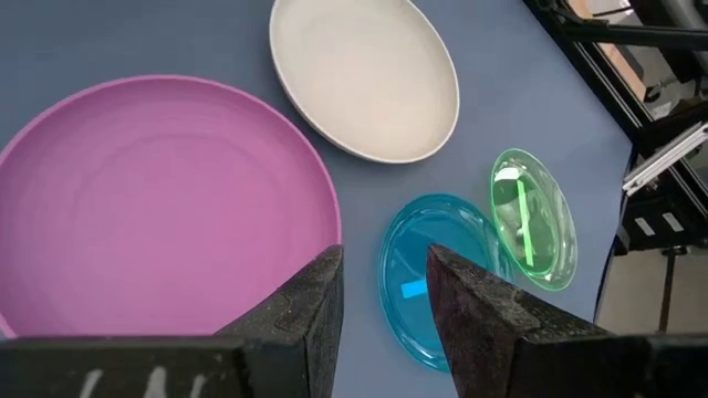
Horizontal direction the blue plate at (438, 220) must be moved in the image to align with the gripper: left.
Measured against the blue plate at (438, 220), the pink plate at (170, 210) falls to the left in the image.
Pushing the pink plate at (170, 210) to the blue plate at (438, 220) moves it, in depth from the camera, farther
